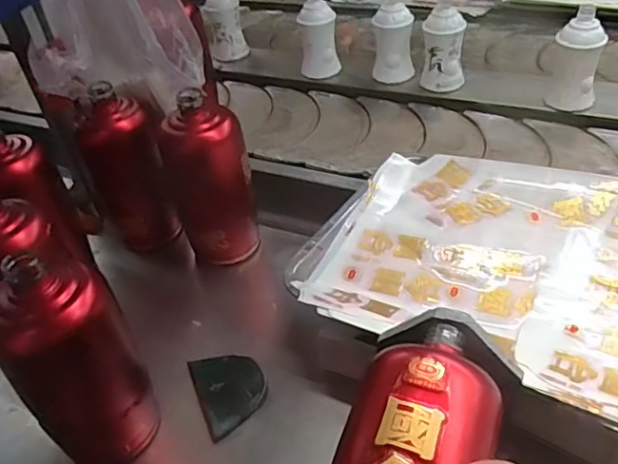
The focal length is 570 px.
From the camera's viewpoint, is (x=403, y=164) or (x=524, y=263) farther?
(x=403, y=164)

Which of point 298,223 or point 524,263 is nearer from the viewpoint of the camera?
point 524,263

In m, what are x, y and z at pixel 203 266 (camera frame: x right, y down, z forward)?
(-0.116, 0.038, 0.623)

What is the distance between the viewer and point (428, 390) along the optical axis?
1.013ft

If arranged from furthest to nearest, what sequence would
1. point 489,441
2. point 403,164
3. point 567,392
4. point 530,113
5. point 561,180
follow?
1. point 530,113
2. point 403,164
3. point 561,180
4. point 567,392
5. point 489,441

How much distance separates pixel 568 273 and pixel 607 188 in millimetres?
114

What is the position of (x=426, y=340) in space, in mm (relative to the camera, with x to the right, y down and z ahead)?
(76, 71, 367)

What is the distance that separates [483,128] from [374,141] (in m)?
0.142

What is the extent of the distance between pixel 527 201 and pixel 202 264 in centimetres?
34.7

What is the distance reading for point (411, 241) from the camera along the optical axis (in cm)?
54.5

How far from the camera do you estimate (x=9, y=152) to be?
21.13 inches

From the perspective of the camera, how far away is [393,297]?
0.489 m

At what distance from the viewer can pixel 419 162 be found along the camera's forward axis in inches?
24.72

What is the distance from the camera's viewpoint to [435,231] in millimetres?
551

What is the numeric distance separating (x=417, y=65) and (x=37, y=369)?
2.134 ft

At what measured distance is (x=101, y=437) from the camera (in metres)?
0.430

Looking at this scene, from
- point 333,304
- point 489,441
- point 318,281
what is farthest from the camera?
point 318,281

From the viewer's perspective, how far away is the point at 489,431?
0.319m

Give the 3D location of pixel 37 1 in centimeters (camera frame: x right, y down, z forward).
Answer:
(-27.7, -23.5, 57.7)

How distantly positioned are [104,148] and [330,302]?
295mm

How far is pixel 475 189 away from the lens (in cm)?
58.9

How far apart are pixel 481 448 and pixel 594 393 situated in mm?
119

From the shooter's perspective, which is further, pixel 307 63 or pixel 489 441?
pixel 307 63
